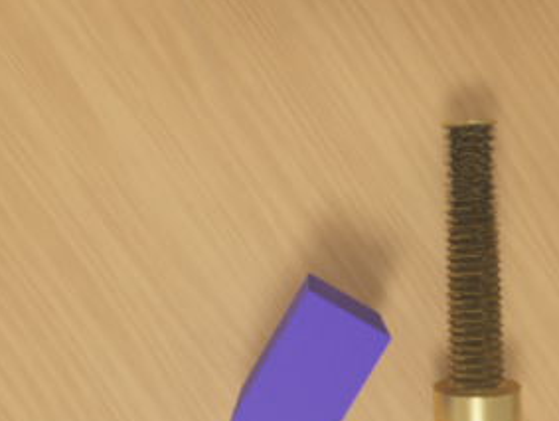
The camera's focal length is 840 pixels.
- What's the camera depth reading for the block at pixel (311,372) in centimetres?
- 26.1cm, roughly.
- Are the camera and the bolt at pixel (475,299) separated by more than 50cm? (yes/no)
- no
- Which one is more in the foreground, pixel (206,80) or pixel (313,333)?
- It looks like pixel (313,333) is nearer.
- Give the depth of pixel (190,210) relative to the camera. [centimetres]
- About 30.6cm.
